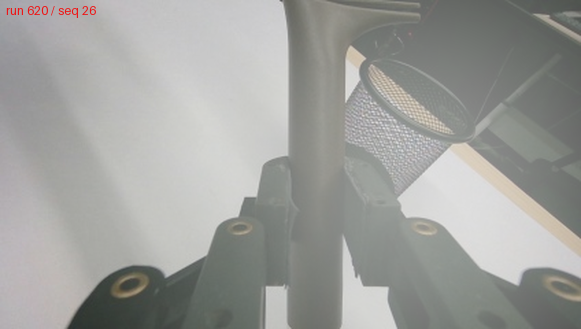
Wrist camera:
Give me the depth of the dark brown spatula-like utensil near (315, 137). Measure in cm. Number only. 7.6
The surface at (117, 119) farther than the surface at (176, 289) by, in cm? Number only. 16.3
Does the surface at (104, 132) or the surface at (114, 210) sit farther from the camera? surface at (104, 132)
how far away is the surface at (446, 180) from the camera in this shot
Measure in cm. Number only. 32.8
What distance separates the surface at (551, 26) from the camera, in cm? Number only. 80.5
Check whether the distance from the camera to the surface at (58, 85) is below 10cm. No.
